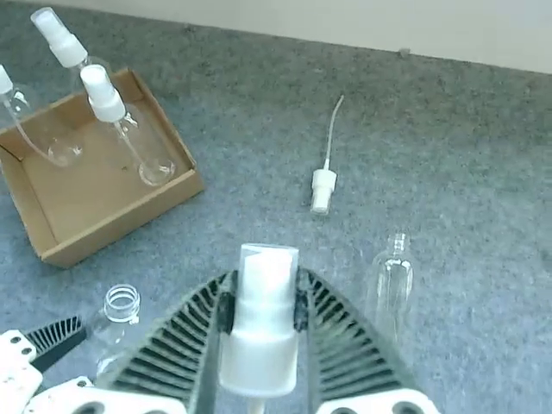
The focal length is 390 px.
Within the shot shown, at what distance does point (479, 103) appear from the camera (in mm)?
419

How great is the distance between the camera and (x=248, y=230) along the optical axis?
374mm

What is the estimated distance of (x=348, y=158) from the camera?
400mm

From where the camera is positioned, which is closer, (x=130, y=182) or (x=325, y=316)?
(x=325, y=316)

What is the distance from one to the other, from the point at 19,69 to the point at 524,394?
2.042 ft

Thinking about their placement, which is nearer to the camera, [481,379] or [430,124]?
[481,379]

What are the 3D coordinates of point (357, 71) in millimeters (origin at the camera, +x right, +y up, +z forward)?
(81, 154, 442)

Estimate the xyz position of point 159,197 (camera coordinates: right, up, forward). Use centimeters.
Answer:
(-11.3, 0.9, 35.1)

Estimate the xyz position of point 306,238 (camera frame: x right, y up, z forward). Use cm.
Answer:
(2.0, -3.0, 36.8)

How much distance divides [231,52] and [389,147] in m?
0.22

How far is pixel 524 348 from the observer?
0.32m

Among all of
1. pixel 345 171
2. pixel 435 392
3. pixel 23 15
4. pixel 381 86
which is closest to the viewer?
pixel 435 392

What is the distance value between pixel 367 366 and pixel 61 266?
0.35 m

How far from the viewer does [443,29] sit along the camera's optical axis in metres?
0.41

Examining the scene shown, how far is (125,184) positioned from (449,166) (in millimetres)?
328

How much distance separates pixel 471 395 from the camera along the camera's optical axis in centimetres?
31.3

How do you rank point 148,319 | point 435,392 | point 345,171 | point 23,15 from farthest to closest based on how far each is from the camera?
point 23,15 → point 345,171 → point 148,319 → point 435,392

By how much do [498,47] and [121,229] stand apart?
426 mm

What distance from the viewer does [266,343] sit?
0.11m

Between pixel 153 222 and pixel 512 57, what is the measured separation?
0.41m

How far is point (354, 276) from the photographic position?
1.157ft

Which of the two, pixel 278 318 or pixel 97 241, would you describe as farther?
pixel 97 241

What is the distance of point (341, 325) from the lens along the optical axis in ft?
0.33
